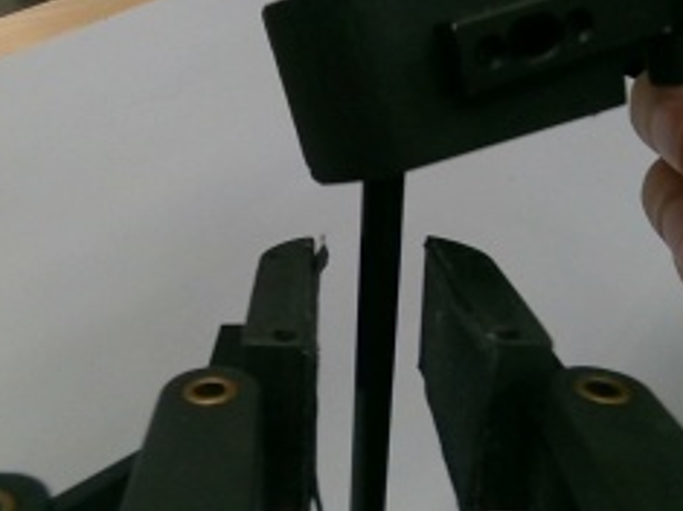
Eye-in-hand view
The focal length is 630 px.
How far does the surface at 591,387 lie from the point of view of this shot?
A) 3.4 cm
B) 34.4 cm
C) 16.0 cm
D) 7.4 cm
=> D
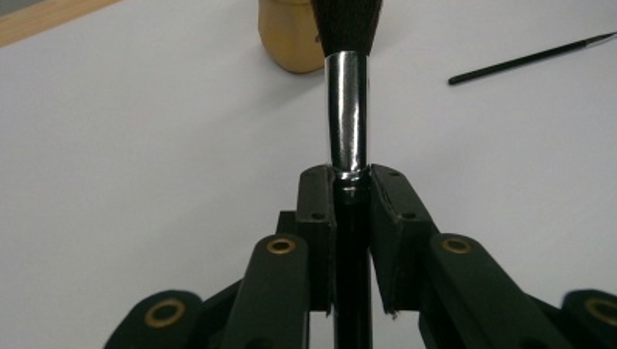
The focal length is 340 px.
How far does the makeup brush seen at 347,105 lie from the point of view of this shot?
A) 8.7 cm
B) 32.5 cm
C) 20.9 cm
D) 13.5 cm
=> A
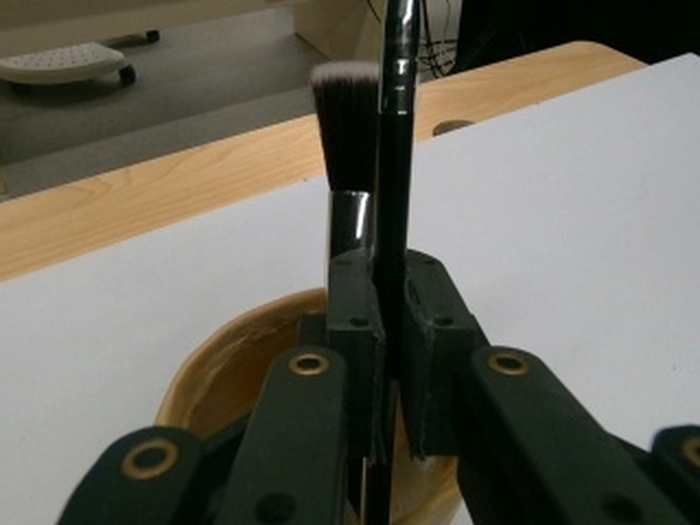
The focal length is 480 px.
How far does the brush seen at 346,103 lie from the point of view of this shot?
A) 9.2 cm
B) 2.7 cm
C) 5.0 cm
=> A
